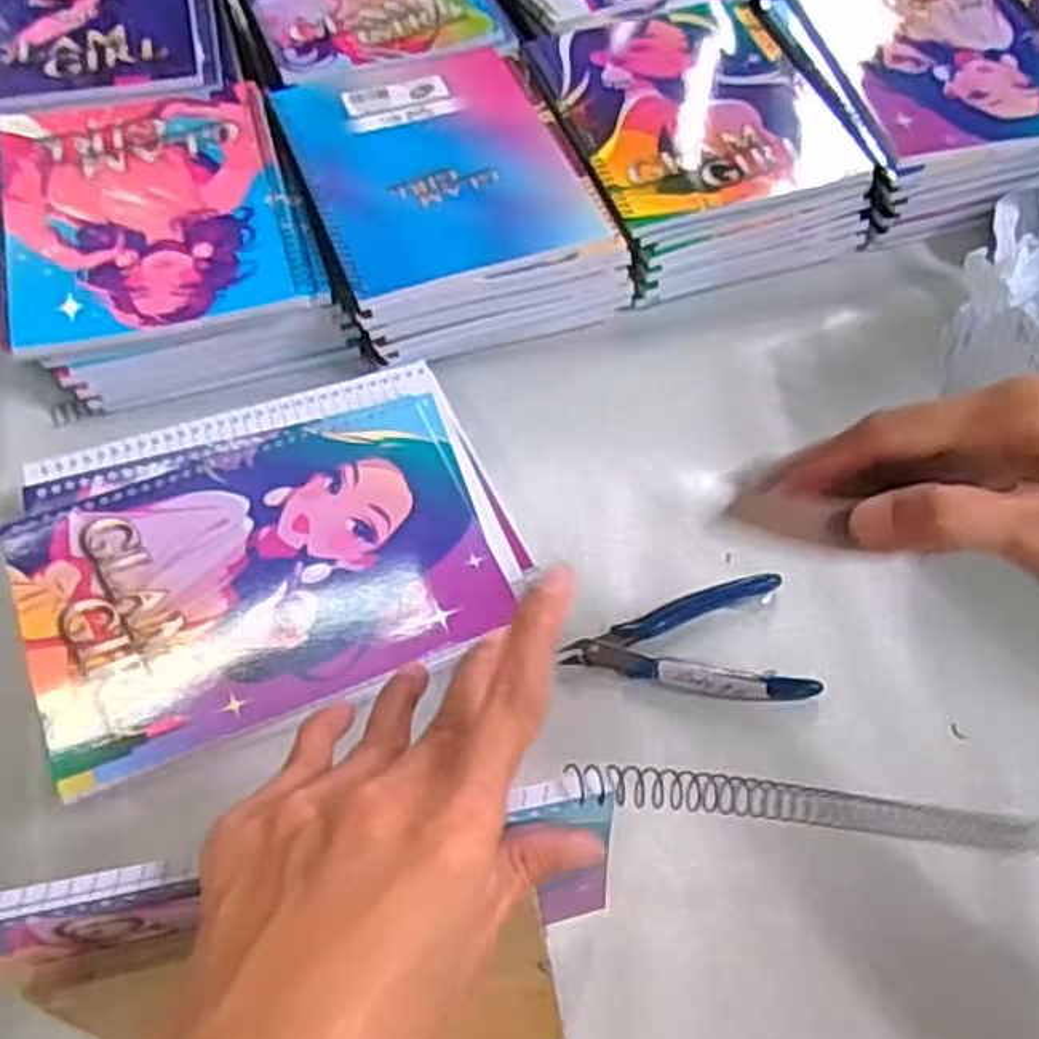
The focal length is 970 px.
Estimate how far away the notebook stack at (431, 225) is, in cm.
58.9
